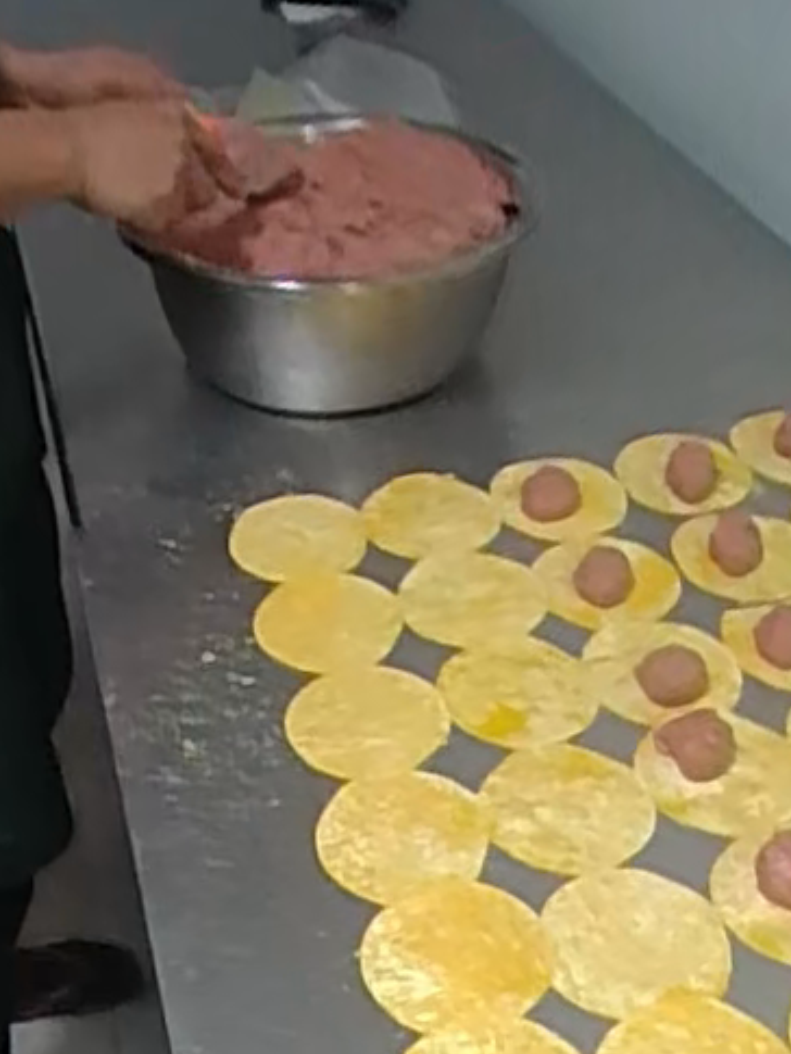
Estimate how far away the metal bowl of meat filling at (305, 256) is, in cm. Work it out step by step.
Edge pixels: (122, 233), (519, 230)
Actual size ≈ 27.9 cm
Size in the image = √((519 - 122)² + (233 - 230)²) = 397 px
Focal length ≈ 1370 px
Distance = focal length · actual size / size in the image = 1370 · 27.9 / 397 = 96.3 cm
